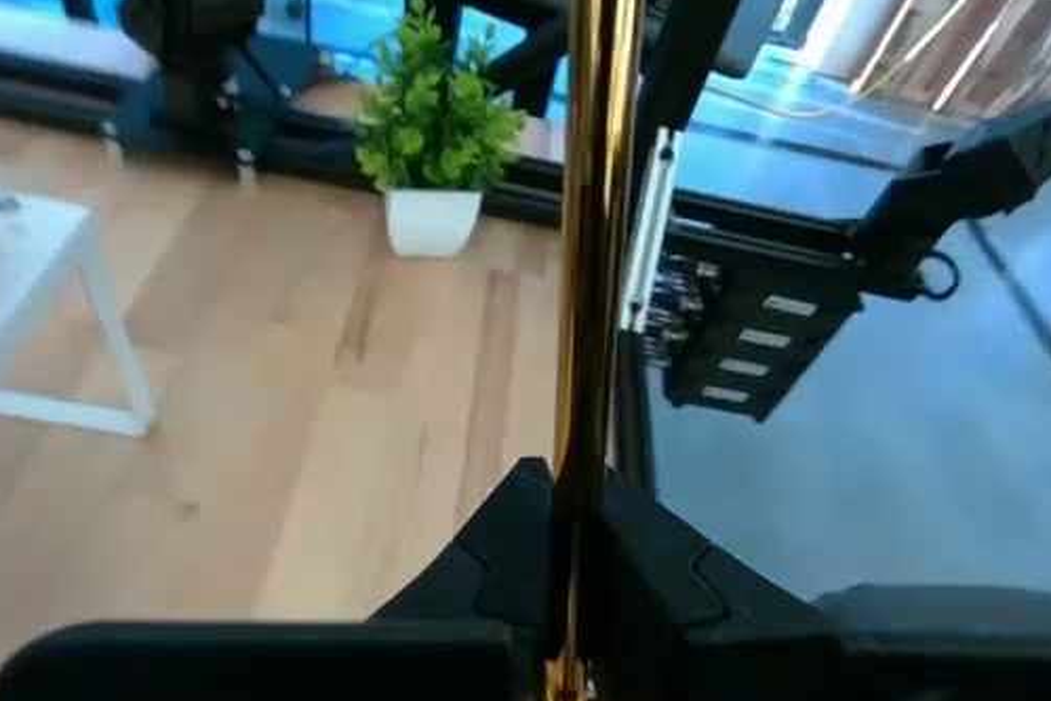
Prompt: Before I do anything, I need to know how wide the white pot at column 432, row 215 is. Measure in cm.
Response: Approximately 6.4 centimetres

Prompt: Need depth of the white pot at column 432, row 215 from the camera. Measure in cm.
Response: Approximately 50.0 centimetres

